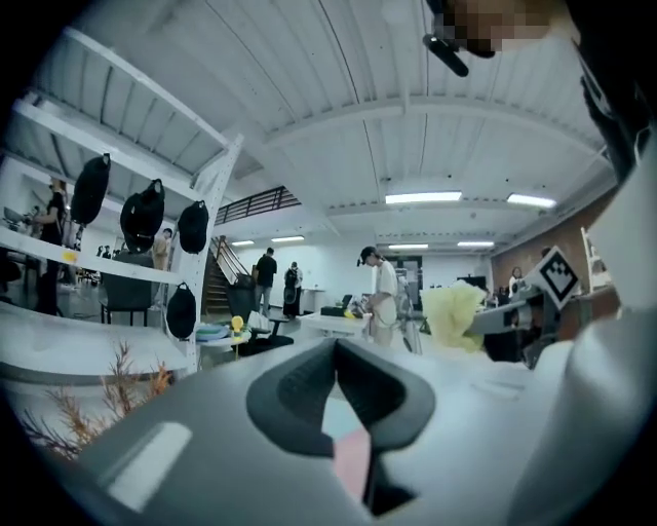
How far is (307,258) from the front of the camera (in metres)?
4.60

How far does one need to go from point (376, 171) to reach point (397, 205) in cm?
102.1

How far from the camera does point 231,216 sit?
4662mm

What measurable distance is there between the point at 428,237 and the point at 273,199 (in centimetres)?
497.0

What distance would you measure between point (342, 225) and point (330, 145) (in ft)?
8.32

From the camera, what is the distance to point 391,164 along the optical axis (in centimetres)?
209.7

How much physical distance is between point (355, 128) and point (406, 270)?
14.588ft

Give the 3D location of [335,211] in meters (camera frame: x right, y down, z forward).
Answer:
(0.045, -1.207, 3.523)

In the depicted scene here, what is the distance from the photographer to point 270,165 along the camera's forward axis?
1909mm

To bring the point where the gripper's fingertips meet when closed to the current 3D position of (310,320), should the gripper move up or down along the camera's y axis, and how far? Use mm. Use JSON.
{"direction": "down", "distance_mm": 478}

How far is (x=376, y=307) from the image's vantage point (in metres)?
1.49

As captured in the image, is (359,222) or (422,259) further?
(422,259)

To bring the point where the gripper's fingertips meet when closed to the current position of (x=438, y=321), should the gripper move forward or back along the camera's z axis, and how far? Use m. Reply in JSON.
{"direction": "forward", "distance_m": 0.070}

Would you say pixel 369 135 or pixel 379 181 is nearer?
pixel 369 135

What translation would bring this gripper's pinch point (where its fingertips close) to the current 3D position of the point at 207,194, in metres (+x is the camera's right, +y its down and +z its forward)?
(-0.759, -0.461, 0.626)

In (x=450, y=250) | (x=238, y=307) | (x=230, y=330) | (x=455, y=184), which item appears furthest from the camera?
(x=450, y=250)

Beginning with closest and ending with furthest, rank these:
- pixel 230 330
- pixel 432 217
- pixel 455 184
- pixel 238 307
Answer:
pixel 230 330, pixel 238 307, pixel 455 184, pixel 432 217

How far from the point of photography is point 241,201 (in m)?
4.67

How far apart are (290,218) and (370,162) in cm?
276.8

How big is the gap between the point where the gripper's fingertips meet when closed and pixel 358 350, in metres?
0.03

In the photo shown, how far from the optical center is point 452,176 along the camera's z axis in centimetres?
203.9

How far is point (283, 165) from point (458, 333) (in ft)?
8.70

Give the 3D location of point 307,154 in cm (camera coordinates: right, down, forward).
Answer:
(-38.8, -162.6, 204.1)

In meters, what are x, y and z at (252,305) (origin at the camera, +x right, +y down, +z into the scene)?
(-0.930, 0.495, 1.623)

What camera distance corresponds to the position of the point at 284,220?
171.64 inches

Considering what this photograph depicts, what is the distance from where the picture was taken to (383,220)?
3908mm

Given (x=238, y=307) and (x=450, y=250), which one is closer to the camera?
(x=238, y=307)
